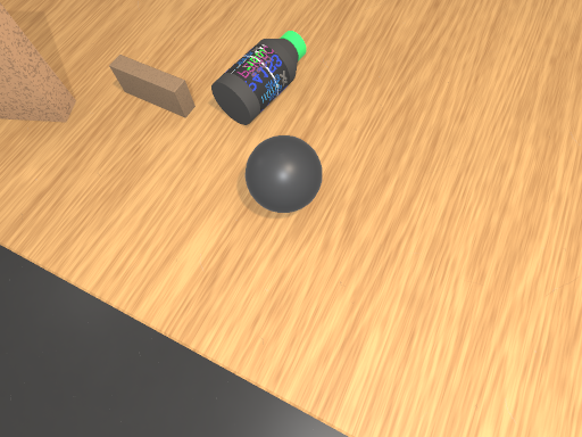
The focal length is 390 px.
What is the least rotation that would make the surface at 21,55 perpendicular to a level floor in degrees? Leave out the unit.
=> 0
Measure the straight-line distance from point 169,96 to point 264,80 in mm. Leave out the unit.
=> 98
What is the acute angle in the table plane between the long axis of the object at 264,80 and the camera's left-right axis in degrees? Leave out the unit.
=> 52
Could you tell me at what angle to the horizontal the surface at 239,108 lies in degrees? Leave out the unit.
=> 90
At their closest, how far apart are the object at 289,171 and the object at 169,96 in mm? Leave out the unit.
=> 111
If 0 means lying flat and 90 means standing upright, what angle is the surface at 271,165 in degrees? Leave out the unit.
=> 24
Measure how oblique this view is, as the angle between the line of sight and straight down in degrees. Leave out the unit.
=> 26
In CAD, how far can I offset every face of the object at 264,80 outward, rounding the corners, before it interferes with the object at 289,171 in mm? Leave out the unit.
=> 47
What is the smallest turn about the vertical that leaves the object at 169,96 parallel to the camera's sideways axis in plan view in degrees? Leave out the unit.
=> 29
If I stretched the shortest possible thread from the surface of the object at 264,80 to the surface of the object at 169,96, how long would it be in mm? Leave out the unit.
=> 26
